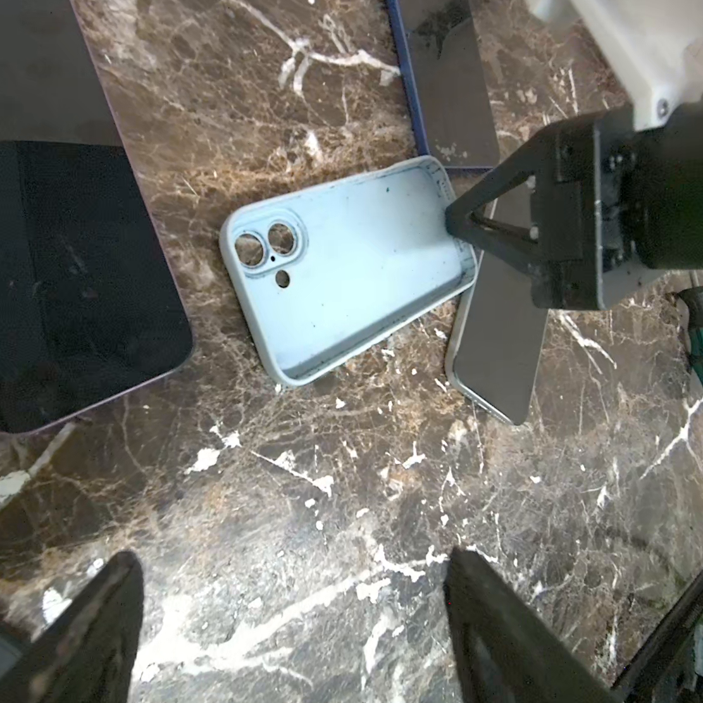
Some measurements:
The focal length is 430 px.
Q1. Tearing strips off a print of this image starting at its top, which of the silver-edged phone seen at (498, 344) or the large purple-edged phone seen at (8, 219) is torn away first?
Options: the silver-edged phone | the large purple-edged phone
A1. the large purple-edged phone

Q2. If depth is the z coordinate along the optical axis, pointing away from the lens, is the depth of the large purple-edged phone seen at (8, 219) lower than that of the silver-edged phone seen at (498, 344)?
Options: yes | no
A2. yes

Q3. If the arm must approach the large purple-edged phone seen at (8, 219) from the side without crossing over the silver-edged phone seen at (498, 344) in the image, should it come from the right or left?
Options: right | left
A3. left

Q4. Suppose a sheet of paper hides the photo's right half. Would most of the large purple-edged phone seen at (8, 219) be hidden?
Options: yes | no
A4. no

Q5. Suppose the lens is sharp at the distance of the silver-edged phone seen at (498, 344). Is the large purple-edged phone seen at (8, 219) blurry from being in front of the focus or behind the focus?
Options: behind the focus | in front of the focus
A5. in front of the focus

